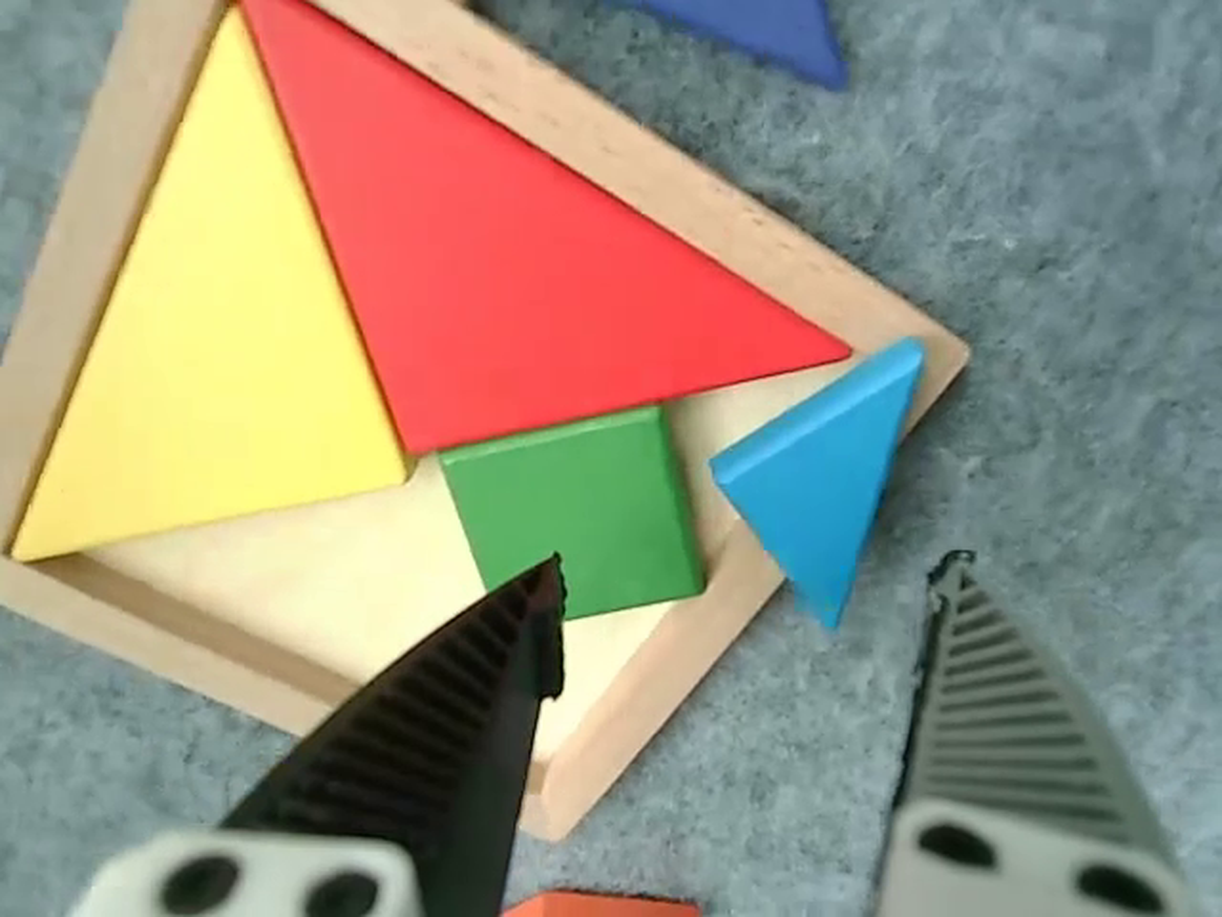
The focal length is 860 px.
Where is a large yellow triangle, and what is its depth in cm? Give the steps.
Location: (222, 346)
Edges: (116, 278), (374, 380)
Apparent span = sqrt((374 - 116)**2 + (380 - 278)**2) = 277 px
True span ~ 3.8 cm
Depth = focal length * true span / apparent span = 860 * 3.8 / 277 = 11.8 cm
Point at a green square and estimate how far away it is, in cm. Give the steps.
Location: (573, 509)
Edges: (470, 544), (690, 497)
Apparent span = sqrt((690 - 470)**2 + (544 - 497)**2) = 225 px
True span ~ 3.6 cm
Depth = focal length * true span / apparent span = 860 * 3.6 / 225 = 13.8 cm
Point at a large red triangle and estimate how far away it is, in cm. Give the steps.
Location: (497, 249)
Edges: (393, 415), (554, 163)
Apparent span = sqrt((554 - 393)**2 + (415 - 163)**2) = 299 px
True span ~ 4.3 cm
Depth = focal length * true span / apparent span = 860 * 4.3 / 299 = 12.4 cm
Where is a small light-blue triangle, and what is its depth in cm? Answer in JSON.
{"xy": [821, 470], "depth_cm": 12.3}
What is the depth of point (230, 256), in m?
0.120
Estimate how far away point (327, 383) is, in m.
0.127
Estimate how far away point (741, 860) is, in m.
0.182
